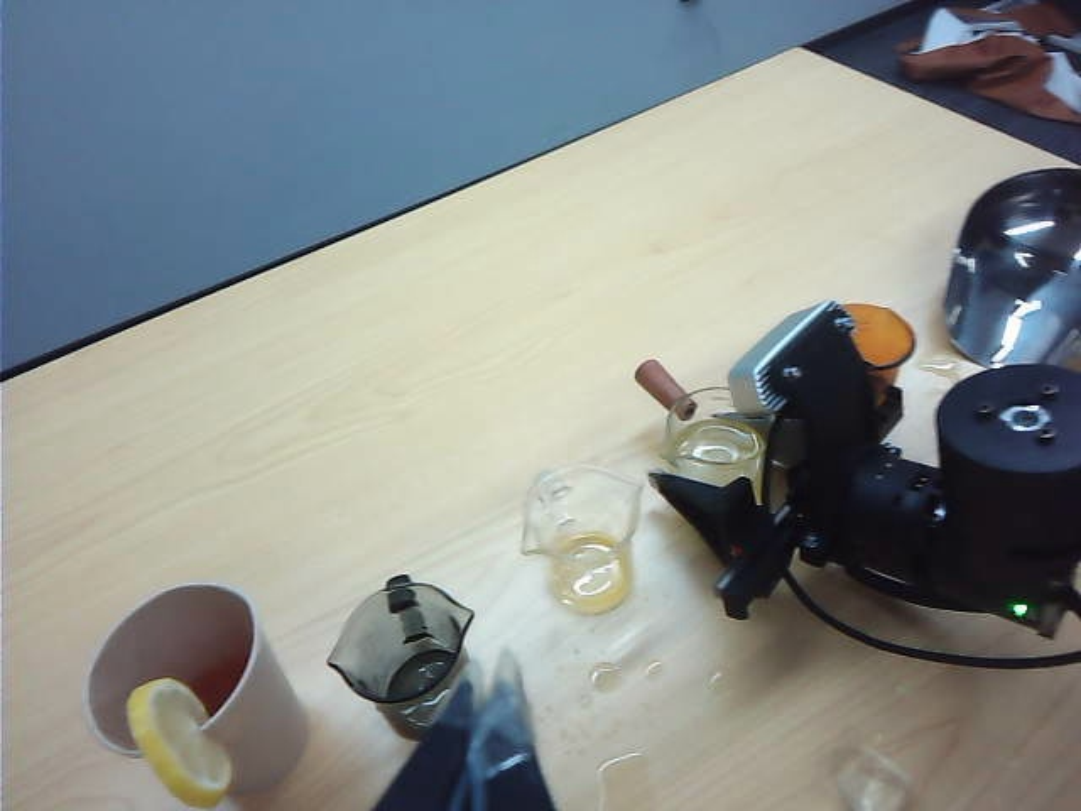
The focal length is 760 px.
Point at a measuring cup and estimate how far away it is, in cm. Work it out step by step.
Position in the image: (580, 507)
Edges: (524, 533), (628, 544)
Apparent size = √((628 − 524)² + (544 − 533)²) = 105 px
Physical size ≈ 6.3 cm
Depth = focal length × physical size ÷ apparent size = 760 × 6.3 ÷ 105 = 45.6 cm
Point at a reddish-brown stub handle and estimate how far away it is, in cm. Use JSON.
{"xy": [651, 375], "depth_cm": 48.1}
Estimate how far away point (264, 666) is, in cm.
33.6
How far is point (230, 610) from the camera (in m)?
0.36
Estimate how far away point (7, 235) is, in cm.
147.4
